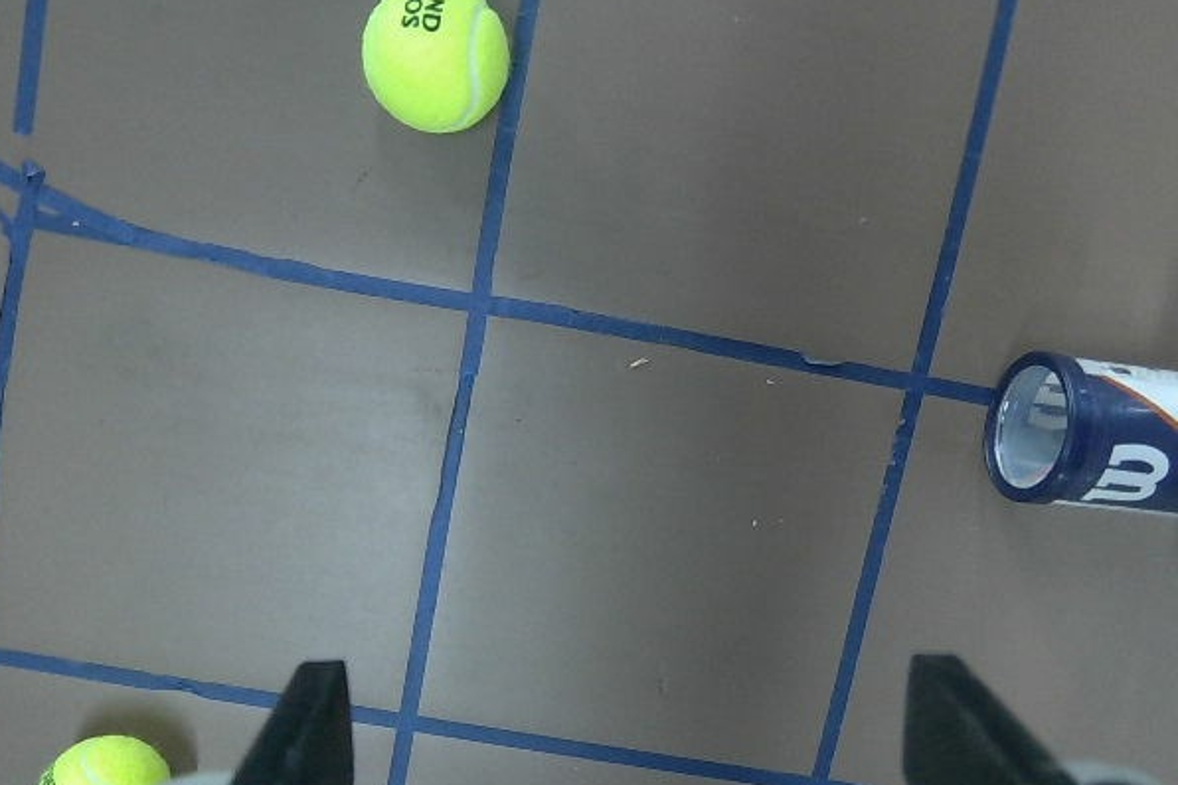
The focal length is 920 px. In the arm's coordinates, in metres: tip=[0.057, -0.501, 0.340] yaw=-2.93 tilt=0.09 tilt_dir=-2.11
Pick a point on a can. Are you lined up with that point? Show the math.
Can: at (1080, 430)
Where the gripper would land: (560, 430)
Offset right in the picture ≈ 0.242 m
Offset up in the picture ≈ 0.004 m
Picture right, in the arm's axes = (cos(yaw), sin(yaw)) = (cos(-2.93), sin(-2.93)) = (-0.978, -0.210)
Picture up, in the arm's axes = (-sin(yaw), cos(yaw)) = (0.210, -0.978)
Move = offset right · picture right + offset up · picture up = 0.242 · (-0.978, -0.210) + 0.004 · (0.210, -0.978) = (-0.236, -0.055) m
Goal = tip + move = (0.057, -0.501) + (-0.236, -0.055) = (-0.179, -0.556) m
Distance to move = √((-0.236)² + (-0.055)²) = 0.242 m
Lined up (within 0.02 m)? 0.242 ≥ 0.02, so no
